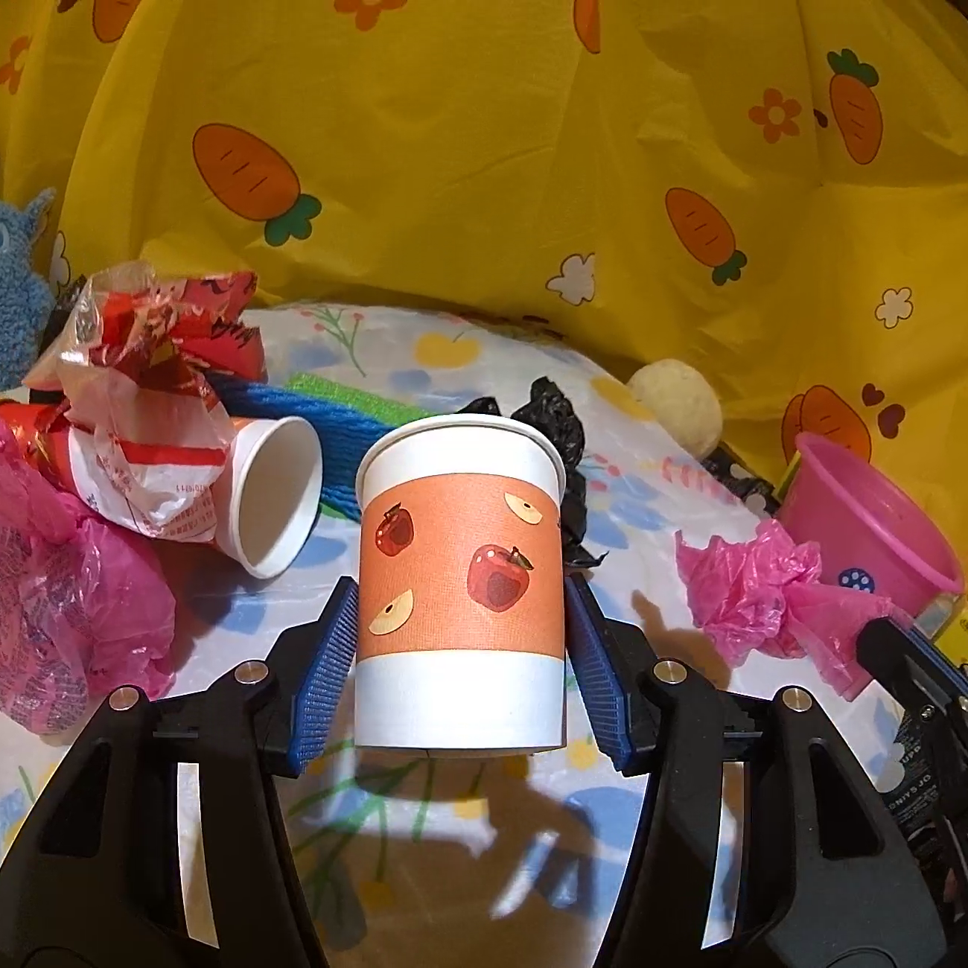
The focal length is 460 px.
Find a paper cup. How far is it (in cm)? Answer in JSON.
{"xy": [460, 660], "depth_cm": 8.8}
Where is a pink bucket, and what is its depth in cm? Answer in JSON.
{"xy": [832, 485], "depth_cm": 26.4}
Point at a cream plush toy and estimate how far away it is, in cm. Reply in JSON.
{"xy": [672, 388], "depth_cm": 48.8}
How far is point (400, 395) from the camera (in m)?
0.360
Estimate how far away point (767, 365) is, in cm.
57.4
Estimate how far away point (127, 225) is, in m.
0.255
